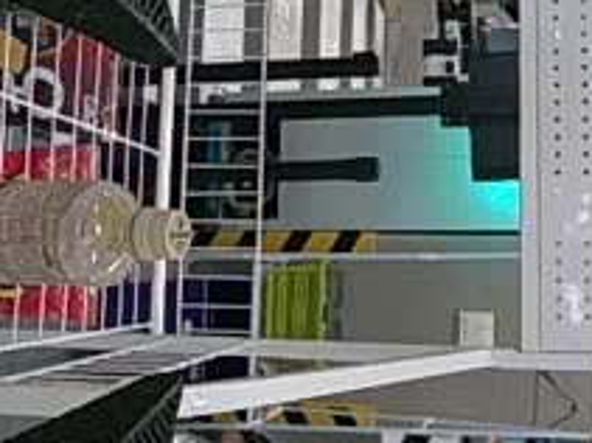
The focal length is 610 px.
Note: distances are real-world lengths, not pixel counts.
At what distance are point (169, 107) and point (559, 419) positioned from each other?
1814mm

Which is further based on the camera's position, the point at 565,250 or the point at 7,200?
the point at 565,250

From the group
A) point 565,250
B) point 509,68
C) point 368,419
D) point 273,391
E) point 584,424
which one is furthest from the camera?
point 368,419

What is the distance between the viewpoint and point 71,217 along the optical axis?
369mm

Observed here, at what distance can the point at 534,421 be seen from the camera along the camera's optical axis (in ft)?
6.462

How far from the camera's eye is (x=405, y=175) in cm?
226.4

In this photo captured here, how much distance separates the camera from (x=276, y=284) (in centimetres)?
201.0

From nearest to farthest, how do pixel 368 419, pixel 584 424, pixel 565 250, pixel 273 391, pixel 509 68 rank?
pixel 273 391 < pixel 565 250 < pixel 509 68 < pixel 584 424 < pixel 368 419

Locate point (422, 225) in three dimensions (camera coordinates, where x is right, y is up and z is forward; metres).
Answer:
(0.470, -0.016, 2.218)

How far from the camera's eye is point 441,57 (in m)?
8.434

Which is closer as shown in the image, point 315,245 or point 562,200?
point 562,200

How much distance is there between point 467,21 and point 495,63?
7.609m

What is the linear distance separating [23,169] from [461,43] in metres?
8.534

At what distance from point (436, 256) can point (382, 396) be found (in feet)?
1.997

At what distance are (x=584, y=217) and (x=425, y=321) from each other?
1715mm

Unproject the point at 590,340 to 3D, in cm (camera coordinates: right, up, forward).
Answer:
(25.1, -10.3, 48.5)

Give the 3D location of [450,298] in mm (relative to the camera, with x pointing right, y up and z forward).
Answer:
(556, -279, 2136)

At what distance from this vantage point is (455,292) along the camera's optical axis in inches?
83.94

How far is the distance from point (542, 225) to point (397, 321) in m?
1.734

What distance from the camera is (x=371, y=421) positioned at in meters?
2.131

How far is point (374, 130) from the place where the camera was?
91.80 inches

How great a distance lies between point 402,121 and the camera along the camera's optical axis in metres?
2.297

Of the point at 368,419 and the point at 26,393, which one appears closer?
the point at 26,393
